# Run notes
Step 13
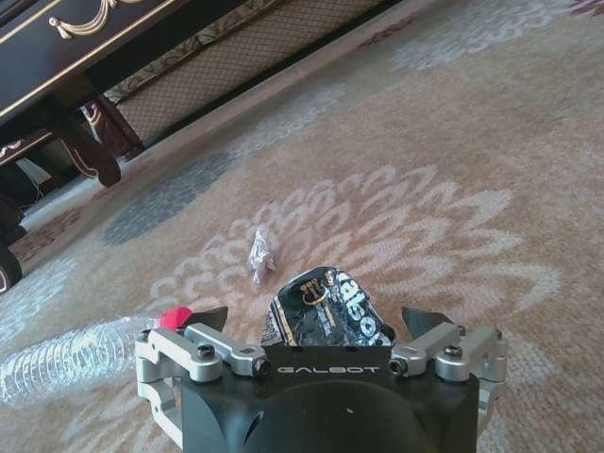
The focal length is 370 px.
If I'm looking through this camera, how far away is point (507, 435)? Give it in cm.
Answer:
17.2 cm
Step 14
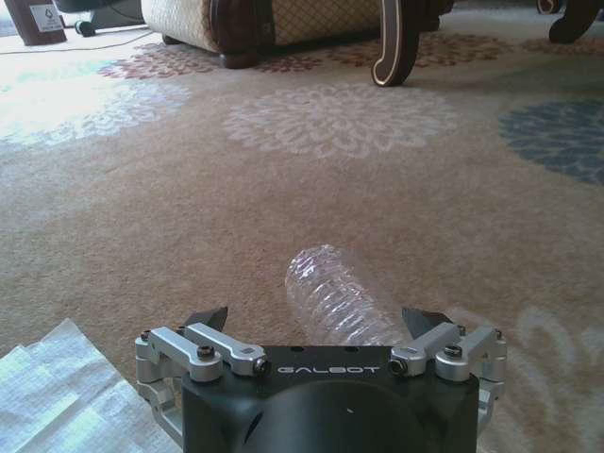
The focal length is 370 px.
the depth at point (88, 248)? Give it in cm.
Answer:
40.8 cm
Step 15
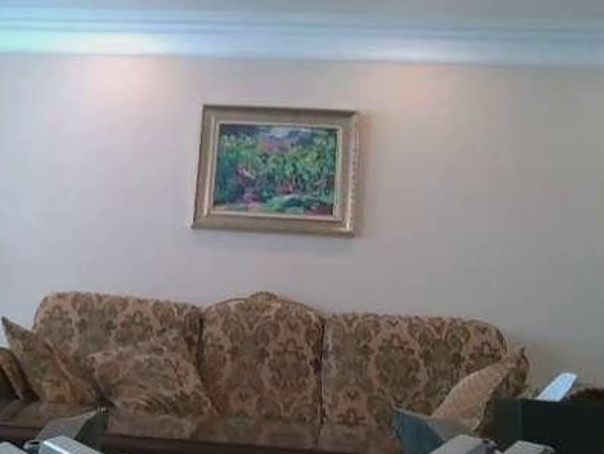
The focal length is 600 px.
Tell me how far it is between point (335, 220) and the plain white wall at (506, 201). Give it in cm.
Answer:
84.6 cm
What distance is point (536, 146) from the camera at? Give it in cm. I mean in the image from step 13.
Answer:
33.5 cm
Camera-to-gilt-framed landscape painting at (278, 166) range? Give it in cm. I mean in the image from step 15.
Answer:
310.4 cm
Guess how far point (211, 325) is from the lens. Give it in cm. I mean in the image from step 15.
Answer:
260.5 cm
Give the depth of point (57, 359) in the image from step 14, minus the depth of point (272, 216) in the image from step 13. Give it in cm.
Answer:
-21.3 cm
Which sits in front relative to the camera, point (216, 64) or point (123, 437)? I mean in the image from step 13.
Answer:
point (123, 437)
